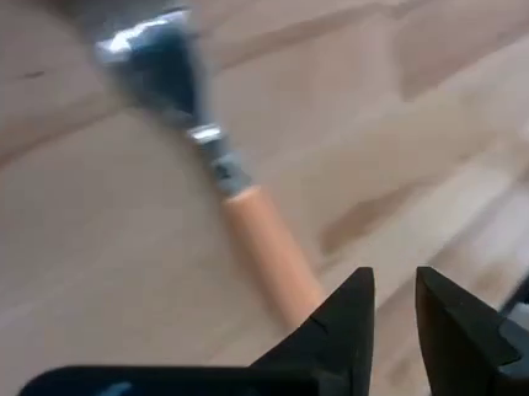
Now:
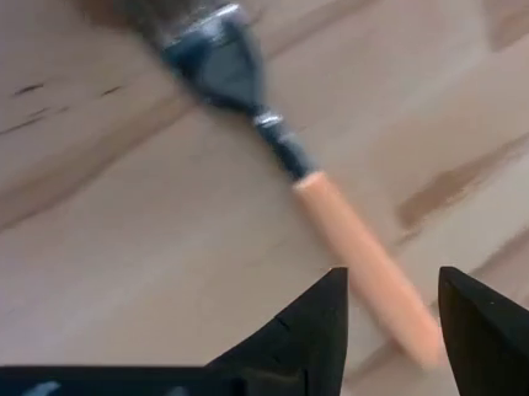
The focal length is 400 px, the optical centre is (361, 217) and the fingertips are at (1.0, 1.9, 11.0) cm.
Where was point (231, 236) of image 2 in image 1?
[154, 249]
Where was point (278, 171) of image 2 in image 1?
[211, 185]
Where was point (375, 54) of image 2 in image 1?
[308, 87]
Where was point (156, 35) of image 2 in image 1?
[98, 25]
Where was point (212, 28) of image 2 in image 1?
[159, 32]
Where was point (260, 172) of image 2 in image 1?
[192, 184]
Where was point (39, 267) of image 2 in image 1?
out of view
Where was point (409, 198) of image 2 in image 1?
[330, 226]
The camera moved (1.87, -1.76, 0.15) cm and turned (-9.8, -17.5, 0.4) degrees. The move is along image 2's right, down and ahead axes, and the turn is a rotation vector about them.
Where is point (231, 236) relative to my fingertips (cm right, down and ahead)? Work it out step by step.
Match in image 1: (154, 249)
Lens distortion: small
With the camera's turn undone = (154, 249) rotated by (9.8, 17.5, -0.4) degrees = (292, 181)
Parallax in x = 292 - 231 = 61 px
Pixels from centre = 292 - 361 = -69 px
Depth = (focal length * move right - pixels from centre * move ahead) / parallax = (400 * 1.87 - (-69) * 0.15) / 61 = (748 - (-10.35)) / 61 = 758.35 / 61 = 12.4 cm
Right of the camera = (x - centre x) * depth / focal length = (231 - 361) * 12.4 / 400 = -4.0 cm
Down from the camera = (y - centre y) * depth / focal length = (236 - 217) * 12.4 / 400 = 0.6 cm
Offset = (right, down, depth) - fingertips = (-4.0, 0.6, 12.4) - (1.0, 1.9, 11.0) = (-5.0, -1.3, 1.4) cm
Between the fingers? no
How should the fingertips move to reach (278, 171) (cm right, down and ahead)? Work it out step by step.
Match in image 1: (211, 185)
Lens distortion: small
With the camera's turn undone = (211, 185) rotated by (9.8, 17.5, -0.4) degrees = (337, 119)
Parallax in x = 337 - 278 = 59 px
Pixels from centre = 337 - 361 = -24 px
Depth = (focal length * move right - pixels from centre * move ahead) / parallax = (400 * 1.87 - (-24) * 0.15) / 59 = (748 - (-3.6)) / 59 = 751.6 / 59 = 12.7 cm
Right of the camera = (x - centre x) * depth / focal length = (278 - 361) * 12.7 / 400 = -2.6 cm
Down from the camera = (y - centre y) * depth / focal length = (171 - 217) * 12.7 / 400 = -1.5 cm
Offset = (right, down, depth) - fingertips = (-2.6, -1.5, 12.7) - (1.0, 1.9, 11.0) = (-3.6, -3.4, 1.7) cm
Between the fingers? no
